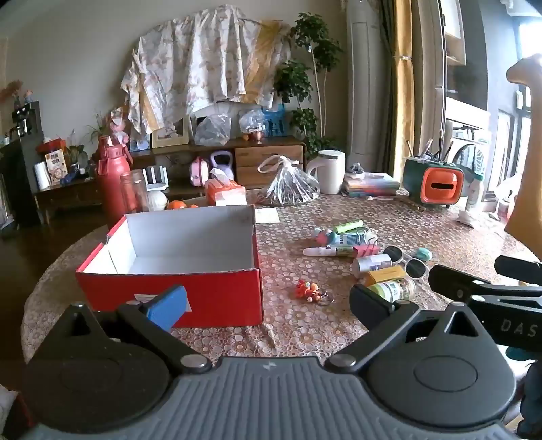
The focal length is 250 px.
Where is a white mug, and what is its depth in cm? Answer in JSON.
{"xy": [330, 162], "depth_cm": 77.7}
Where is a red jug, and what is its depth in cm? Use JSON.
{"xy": [115, 156], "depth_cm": 54.5}
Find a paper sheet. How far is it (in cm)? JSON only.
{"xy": [266, 216], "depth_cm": 68.9}
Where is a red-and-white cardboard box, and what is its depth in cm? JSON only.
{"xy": [202, 249], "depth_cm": 52.2}
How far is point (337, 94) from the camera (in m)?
1.788
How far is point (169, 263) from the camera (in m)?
0.498
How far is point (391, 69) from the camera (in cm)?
141.0
